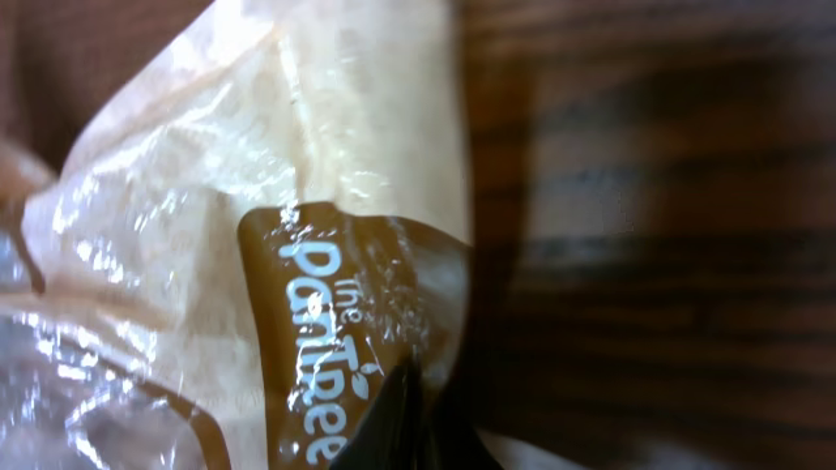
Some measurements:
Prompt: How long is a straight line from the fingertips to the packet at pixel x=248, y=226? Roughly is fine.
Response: 6 centimeters

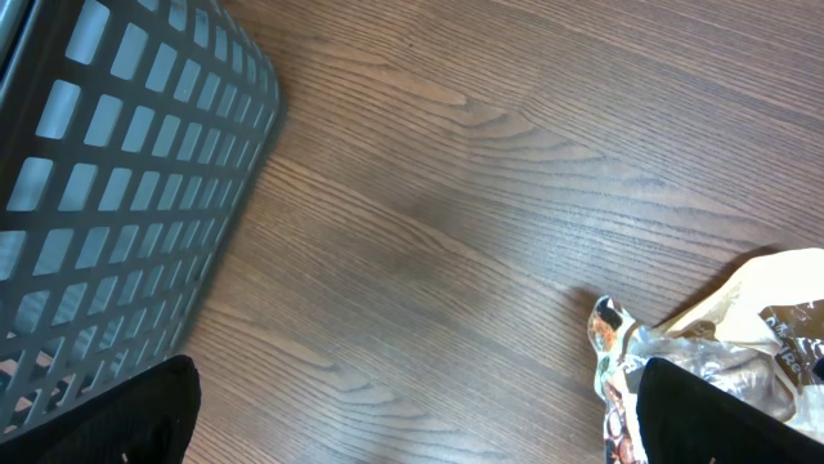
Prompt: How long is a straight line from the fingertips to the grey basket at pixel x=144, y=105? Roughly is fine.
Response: 23 centimeters

